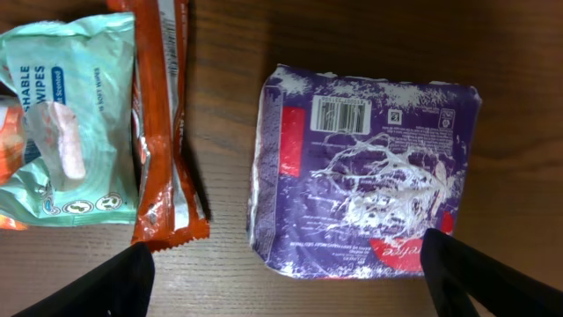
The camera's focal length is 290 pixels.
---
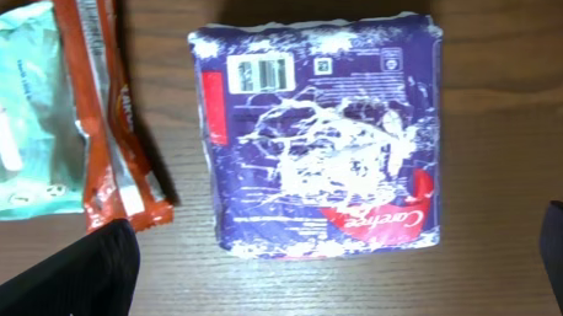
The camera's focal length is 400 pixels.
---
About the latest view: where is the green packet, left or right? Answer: left
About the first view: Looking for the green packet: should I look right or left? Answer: left
